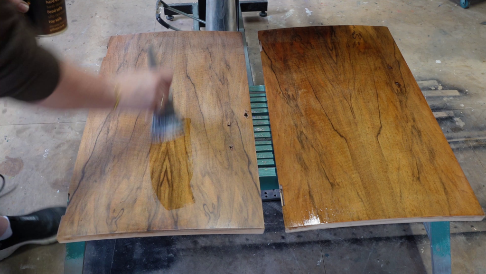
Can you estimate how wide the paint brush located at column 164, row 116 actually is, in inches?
2.3 in
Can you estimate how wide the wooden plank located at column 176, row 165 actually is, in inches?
16.5 in
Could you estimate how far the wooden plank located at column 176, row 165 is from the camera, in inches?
35.0 in
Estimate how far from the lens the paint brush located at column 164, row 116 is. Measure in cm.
97.5 cm
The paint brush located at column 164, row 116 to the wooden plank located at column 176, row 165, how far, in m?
0.147 m
